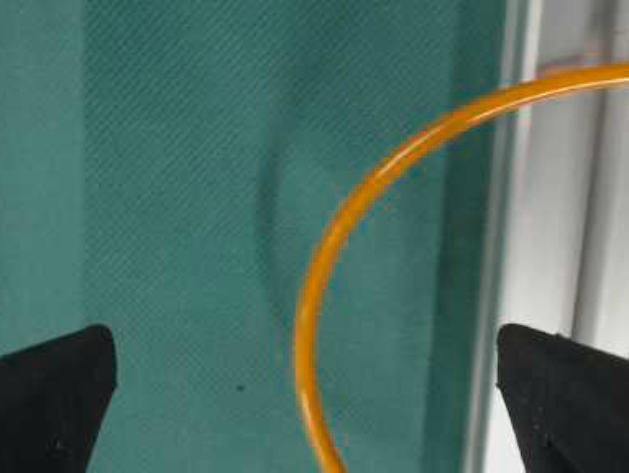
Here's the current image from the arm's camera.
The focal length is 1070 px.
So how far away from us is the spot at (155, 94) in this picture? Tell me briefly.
That's 0.241 m.

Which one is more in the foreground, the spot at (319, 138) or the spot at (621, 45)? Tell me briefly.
That would be the spot at (621, 45).

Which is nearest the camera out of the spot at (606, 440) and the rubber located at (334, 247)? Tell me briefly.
Closer: the spot at (606, 440)

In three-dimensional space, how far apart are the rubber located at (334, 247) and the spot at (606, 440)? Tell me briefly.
It comes to 0.127 m.

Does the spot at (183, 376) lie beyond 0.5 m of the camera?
No.

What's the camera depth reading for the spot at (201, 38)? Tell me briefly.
The depth is 0.238 m.

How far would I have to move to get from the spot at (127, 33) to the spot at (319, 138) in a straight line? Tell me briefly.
About 0.048 m, straight-line.

